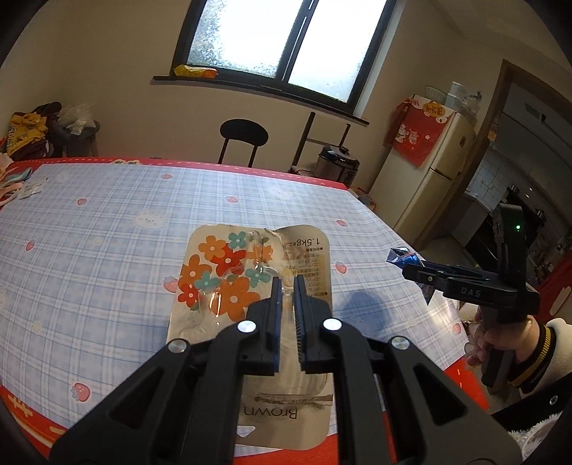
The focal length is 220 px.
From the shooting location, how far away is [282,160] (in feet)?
5.146

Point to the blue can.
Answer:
(402, 256)

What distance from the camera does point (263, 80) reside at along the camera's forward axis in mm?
1193

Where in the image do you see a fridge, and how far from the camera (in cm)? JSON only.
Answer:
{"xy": [429, 168], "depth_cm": 135.0}

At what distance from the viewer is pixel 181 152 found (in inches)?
47.33

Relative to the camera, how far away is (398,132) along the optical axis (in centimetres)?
157.0

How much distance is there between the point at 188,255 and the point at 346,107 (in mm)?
1830

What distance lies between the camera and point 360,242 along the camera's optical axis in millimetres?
498

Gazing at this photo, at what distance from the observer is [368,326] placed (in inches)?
12.42

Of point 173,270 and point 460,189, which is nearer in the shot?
point 173,270

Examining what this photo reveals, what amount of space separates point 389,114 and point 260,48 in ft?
3.903

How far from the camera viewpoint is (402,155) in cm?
157.2

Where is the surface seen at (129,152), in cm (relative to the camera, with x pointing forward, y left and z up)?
(103.3, 95.2, 46.6)

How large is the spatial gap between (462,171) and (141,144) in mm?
2490

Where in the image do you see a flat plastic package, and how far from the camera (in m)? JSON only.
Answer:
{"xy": [218, 272], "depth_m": 0.150}

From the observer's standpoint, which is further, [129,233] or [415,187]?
[415,187]

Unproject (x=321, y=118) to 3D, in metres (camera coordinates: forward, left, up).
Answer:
(1.435, -0.257, 0.800)

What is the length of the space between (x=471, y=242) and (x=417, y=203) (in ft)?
6.473

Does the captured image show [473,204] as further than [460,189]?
Yes

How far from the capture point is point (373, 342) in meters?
0.072
